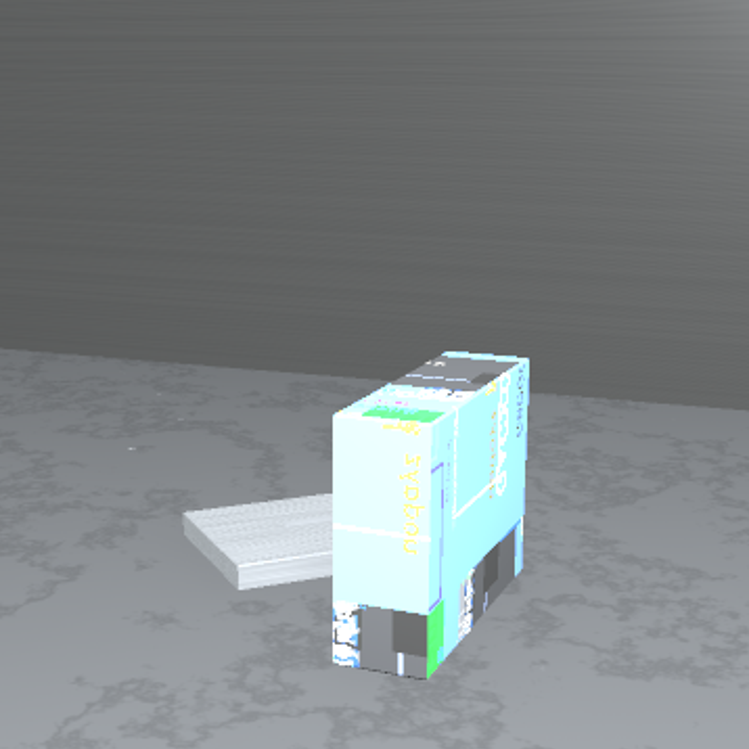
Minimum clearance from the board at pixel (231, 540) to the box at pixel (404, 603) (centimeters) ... 1 centimeter
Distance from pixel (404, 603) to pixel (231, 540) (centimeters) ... 11 centimeters
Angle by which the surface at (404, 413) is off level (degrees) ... 2°
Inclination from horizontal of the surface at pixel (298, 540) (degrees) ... 0°
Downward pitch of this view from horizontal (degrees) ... 12°
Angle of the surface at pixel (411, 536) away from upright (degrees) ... 0°
